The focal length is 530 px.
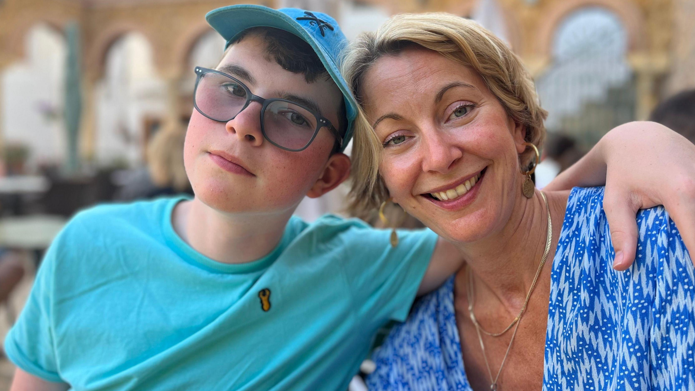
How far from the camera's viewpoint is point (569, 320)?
1.20m

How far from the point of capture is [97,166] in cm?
1428

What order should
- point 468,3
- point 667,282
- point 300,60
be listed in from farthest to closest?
point 468,3, point 300,60, point 667,282

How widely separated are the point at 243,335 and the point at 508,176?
802 millimetres

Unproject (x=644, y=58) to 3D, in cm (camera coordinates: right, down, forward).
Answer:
(598, -275, 1044)

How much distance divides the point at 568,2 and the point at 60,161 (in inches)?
673

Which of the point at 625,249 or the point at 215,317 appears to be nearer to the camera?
the point at 625,249

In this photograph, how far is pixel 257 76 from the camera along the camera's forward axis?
1.32 m

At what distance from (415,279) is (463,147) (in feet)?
1.71

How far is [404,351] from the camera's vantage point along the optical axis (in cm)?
155

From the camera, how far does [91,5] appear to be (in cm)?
1578

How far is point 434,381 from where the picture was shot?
4.82 feet

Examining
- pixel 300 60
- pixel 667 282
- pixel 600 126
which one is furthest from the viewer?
pixel 600 126

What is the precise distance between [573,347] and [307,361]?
2.22 ft

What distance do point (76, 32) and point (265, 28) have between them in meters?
9.84

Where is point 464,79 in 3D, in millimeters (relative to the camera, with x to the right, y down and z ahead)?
(288, -285, 1285)

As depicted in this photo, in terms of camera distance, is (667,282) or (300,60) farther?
(300,60)

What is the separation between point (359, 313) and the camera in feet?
5.02

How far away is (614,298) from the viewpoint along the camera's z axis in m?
1.16

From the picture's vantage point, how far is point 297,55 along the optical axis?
4.39 feet

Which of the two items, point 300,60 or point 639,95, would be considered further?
point 639,95

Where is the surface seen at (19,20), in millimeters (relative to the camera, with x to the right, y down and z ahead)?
(-8963, -4790, 14451)

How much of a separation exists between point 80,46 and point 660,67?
1176 cm
